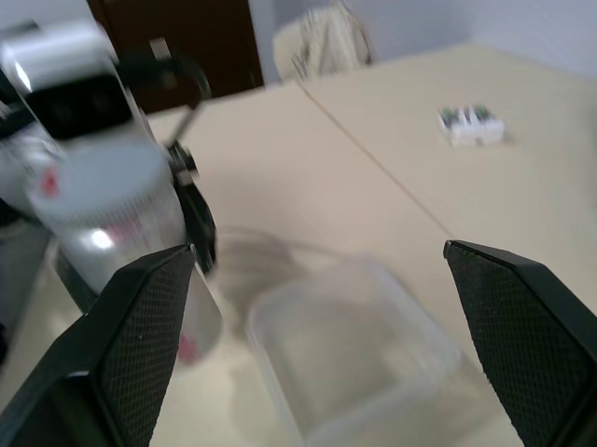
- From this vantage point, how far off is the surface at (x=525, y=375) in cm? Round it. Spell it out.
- seven centimetres
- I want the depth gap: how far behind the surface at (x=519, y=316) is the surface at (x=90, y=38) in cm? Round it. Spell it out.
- nine centimetres
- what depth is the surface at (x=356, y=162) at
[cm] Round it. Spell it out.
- forty-nine centimetres
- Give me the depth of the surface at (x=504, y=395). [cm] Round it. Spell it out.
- seven centimetres
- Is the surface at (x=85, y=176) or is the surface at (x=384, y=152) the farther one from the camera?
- the surface at (x=384, y=152)
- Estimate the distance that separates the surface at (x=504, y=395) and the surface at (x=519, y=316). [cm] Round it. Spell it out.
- two centimetres
